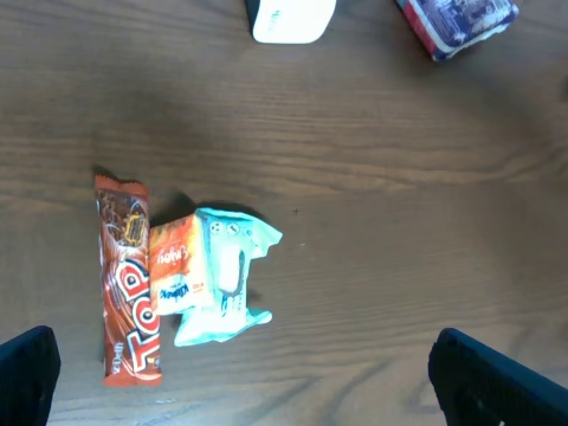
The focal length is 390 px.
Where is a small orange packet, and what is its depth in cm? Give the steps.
Pixel: (176, 249)
Edge pixels: (172, 223), (182, 310)
Span in pixels = sqrt((182 - 172)^2 + (310 - 223)^2) = 88 px
Physical span ≈ 7.1 cm
Depth = focal length * physical span / span in pixels = 390 * 7.1 / 88 = 31.5 cm
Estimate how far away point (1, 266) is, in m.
0.319
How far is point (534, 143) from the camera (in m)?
0.527
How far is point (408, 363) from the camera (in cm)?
39.5
